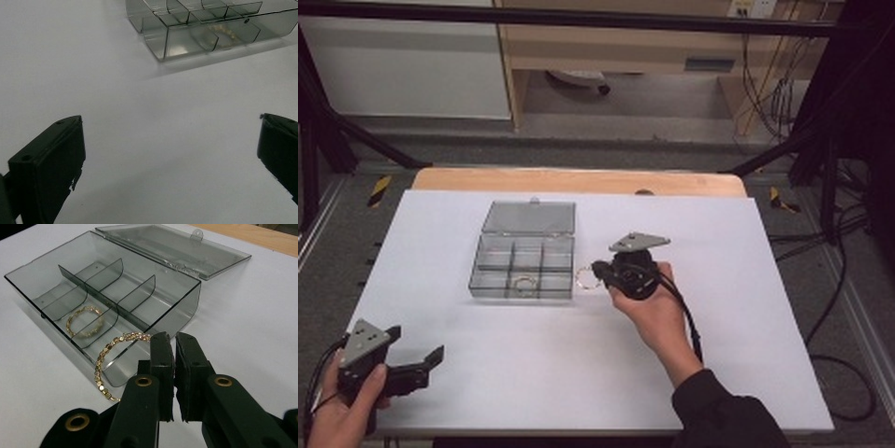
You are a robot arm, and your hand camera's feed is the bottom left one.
The depth of the surface at column 11, row 274 exceeds that of the surface at column 3, row 384 by 1.3 inches.
Along the camera's viewing axis, the surface at column 240, row 257 is 10.7 inches out.
The surface at column 240, row 257 and the surface at column 251, row 336 sit about 5.1 inches from each other.
